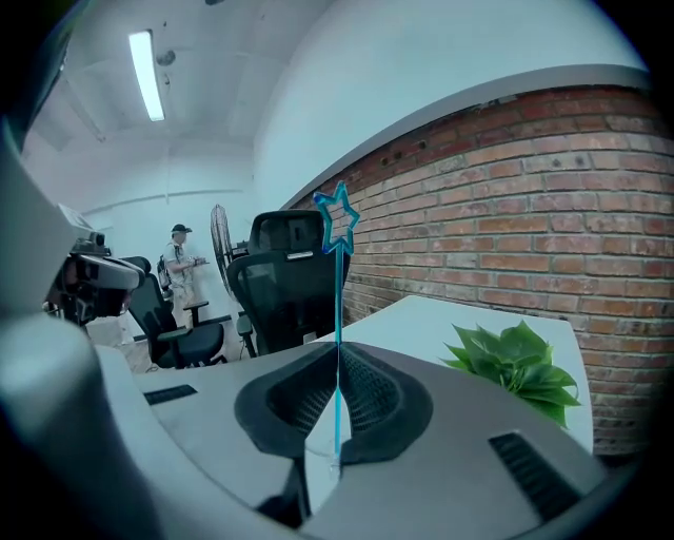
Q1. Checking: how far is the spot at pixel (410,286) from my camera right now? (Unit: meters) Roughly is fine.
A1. approximately 0.68 meters

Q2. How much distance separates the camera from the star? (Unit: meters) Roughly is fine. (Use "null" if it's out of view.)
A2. approximately 1.01 meters

